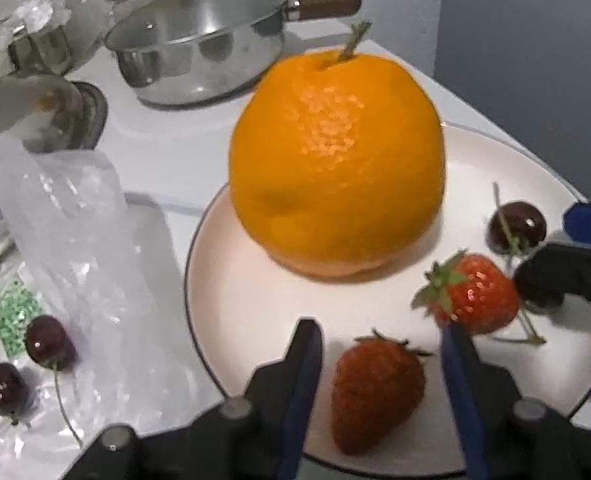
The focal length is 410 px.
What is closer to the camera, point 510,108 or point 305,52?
point 305,52

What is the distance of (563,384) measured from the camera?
0.123 meters

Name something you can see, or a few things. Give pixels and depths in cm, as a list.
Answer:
- steel pot (193, 59): 28.4 cm
- white plate (247, 293): 18.1 cm
- plastic bag (66, 213): 16.0 cm

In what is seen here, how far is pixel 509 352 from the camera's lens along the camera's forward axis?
0.482 ft

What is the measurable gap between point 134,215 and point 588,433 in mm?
251

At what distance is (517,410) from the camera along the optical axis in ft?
0.227

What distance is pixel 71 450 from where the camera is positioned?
150 millimetres

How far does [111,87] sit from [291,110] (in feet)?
1.114

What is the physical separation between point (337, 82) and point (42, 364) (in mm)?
181

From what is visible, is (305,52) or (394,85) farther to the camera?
(305,52)

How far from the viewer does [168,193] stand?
0.842 ft

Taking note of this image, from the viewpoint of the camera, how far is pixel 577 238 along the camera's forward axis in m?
0.143

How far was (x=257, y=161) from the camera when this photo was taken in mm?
142

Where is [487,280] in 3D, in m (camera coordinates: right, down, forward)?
(0.070, 0.015, 0.138)

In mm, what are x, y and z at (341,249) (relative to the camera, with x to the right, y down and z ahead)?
(17, 3, 148)

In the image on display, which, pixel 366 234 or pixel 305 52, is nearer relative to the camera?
pixel 366 234

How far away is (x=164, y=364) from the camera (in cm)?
14.1

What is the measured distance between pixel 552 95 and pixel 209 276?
40.5 centimetres
